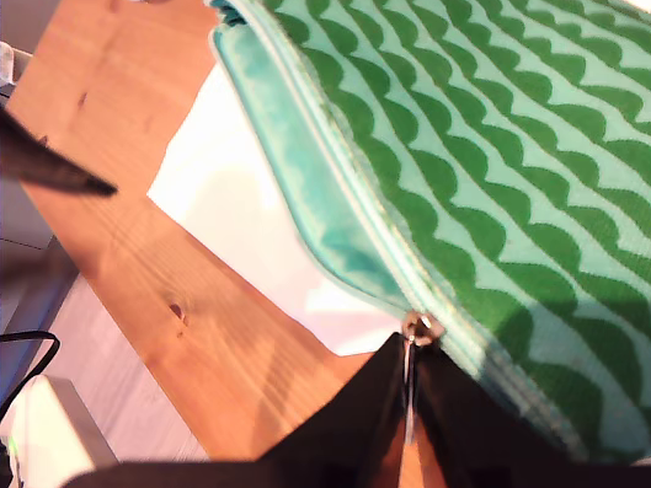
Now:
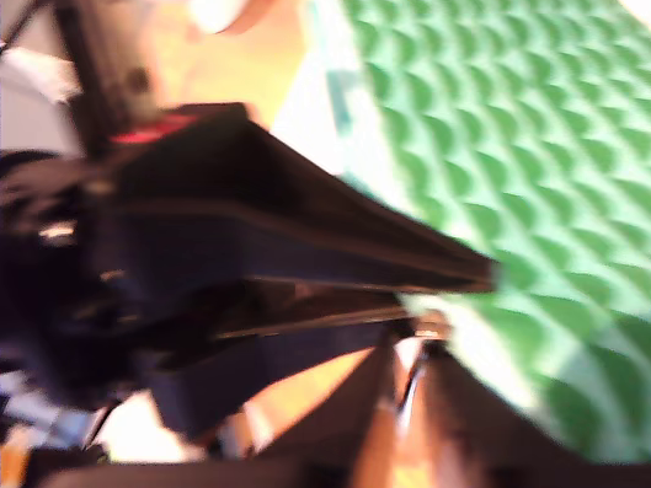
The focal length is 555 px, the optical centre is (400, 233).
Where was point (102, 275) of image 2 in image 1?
out of view
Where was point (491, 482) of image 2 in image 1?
on the gripper
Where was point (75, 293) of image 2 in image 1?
out of view
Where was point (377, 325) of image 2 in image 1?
moved
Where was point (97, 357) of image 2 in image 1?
out of view
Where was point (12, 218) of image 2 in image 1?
out of view
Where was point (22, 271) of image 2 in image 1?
out of view
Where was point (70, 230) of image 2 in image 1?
out of view
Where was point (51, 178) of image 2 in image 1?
out of view
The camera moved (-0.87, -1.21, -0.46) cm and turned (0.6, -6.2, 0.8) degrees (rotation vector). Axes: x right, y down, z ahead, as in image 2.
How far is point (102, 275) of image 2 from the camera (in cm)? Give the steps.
Same point in image 1: out of view, so can't triangulate
Depth ≈ 13.2 cm
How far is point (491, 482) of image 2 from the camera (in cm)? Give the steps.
Same point in image 1: it moves with the camera, so can't triangulate
Depth ≈ 7.0 cm
